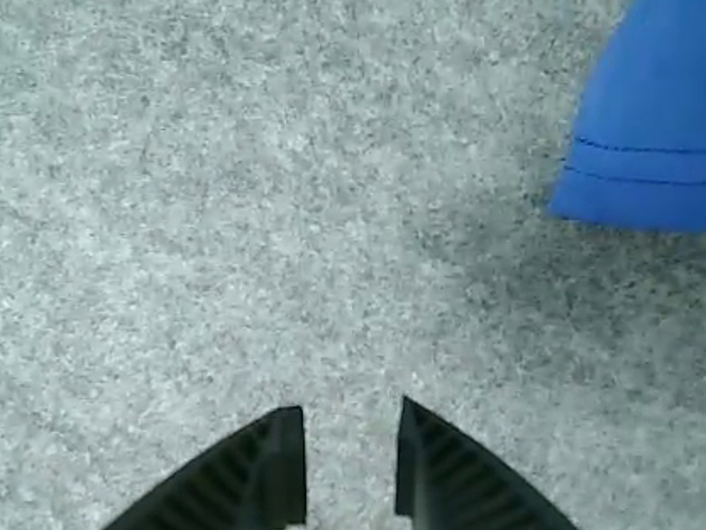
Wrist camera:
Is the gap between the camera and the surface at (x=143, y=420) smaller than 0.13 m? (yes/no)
no
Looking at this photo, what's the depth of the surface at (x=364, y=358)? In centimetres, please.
Close to 19.8 cm.
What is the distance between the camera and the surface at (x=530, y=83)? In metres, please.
Approximately 0.187 m.
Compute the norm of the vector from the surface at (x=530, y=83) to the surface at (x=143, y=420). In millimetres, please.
Approximately 132 mm.
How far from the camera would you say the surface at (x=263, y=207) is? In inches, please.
7.7 in from the camera.
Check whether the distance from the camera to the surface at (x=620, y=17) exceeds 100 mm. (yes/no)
yes
